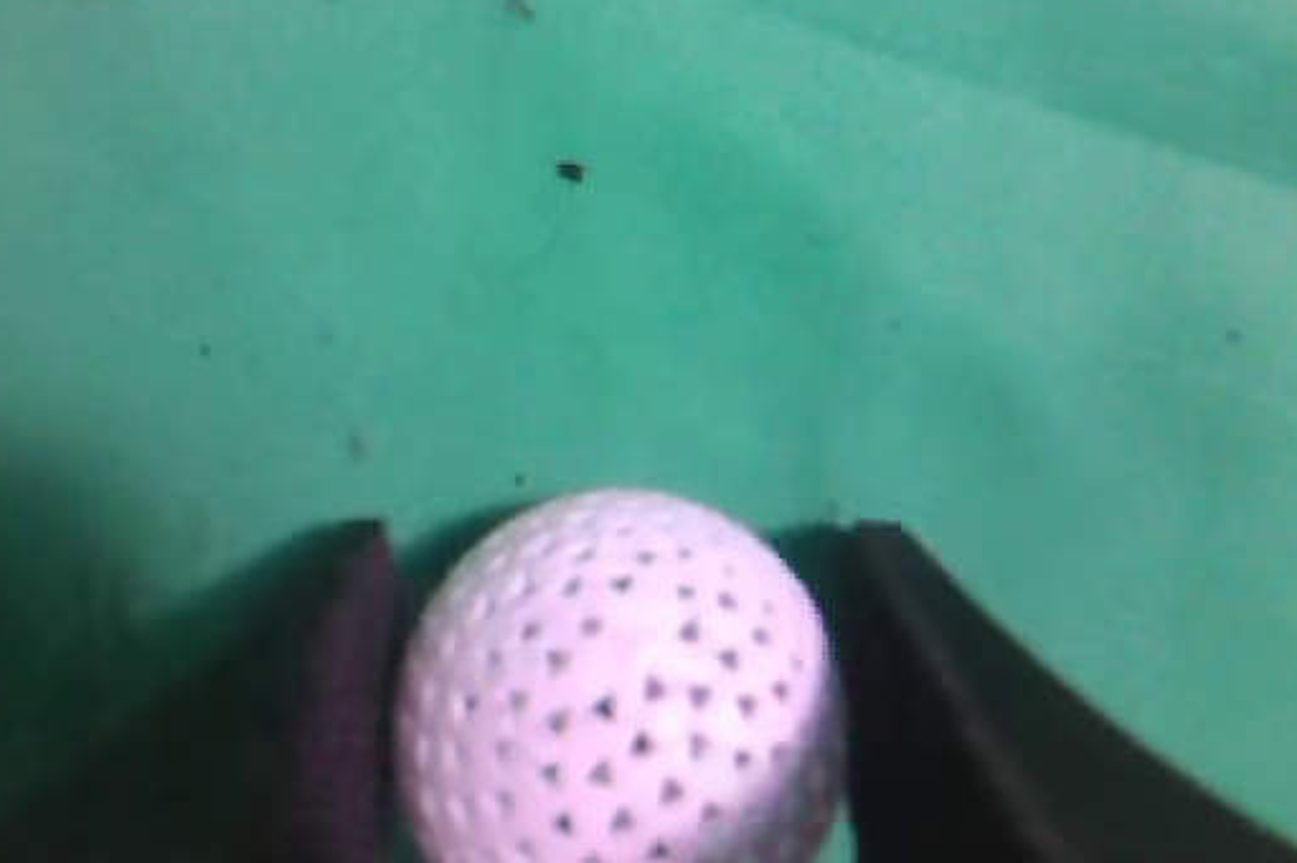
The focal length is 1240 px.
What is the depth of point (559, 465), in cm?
13.2
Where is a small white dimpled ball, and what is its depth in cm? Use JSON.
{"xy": [620, 699], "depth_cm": 9.9}
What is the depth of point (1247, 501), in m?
0.132
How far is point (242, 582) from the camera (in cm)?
13.4
